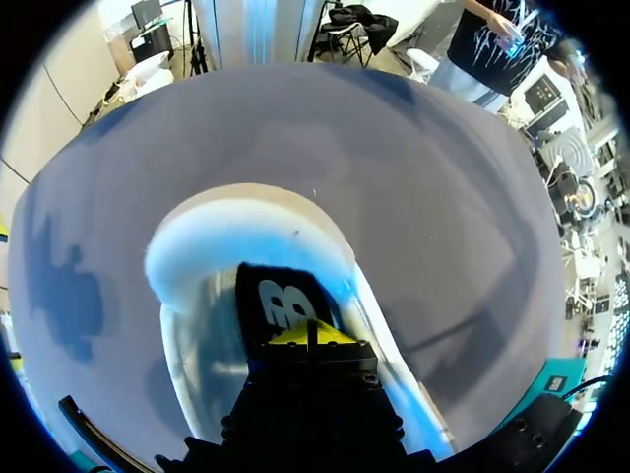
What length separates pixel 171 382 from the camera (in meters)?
0.112

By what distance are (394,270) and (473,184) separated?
185mm

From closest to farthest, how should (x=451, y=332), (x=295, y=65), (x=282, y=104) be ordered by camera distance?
(x=451, y=332) → (x=282, y=104) → (x=295, y=65)

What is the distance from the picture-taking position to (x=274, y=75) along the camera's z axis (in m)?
0.203

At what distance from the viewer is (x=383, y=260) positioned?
16.4 centimetres

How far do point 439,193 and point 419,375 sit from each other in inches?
7.33

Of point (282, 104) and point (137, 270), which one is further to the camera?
point (282, 104)

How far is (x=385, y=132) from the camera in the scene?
0.201 metres

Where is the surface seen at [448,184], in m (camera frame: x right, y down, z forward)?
(0.157, -0.065, 0.199)

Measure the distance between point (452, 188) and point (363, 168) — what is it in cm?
11.7

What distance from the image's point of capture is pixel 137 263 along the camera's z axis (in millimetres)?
131

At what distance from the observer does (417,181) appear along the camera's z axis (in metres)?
0.191

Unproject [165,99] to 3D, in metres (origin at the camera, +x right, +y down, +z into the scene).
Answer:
(-0.195, -0.188, 0.174)

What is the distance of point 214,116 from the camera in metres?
0.175

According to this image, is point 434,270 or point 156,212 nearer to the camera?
point 156,212

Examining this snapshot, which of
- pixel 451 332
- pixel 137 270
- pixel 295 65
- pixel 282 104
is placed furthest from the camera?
pixel 295 65

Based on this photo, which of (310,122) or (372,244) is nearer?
(372,244)

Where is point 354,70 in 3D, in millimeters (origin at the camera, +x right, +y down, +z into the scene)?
(62, -256, 231)

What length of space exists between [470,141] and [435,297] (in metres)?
0.267

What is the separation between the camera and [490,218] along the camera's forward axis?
0.203 meters

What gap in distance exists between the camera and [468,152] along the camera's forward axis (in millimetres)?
227

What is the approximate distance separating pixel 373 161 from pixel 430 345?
0.603ft

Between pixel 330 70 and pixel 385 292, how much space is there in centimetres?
29.2
